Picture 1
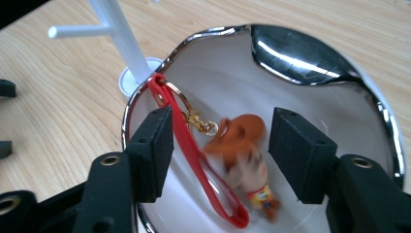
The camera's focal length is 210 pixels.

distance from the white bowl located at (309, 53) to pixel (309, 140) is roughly 3.4 cm
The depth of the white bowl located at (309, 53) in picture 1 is 8.3 cm.
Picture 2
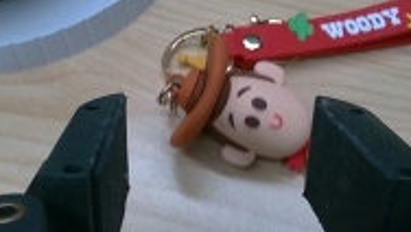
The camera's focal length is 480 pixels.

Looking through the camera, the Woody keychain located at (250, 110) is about 15.3 cm away.
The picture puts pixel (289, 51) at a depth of 18.7 cm.
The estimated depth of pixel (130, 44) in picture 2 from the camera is 20.1 cm.
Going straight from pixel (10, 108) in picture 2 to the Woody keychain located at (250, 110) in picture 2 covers 9.5 cm.
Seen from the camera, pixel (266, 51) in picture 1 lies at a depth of 8.7 cm.
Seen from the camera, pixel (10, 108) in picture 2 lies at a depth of 18.2 cm.
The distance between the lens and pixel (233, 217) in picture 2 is 15.8 cm.
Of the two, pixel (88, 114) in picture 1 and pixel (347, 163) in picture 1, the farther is pixel (88, 114) in picture 1.
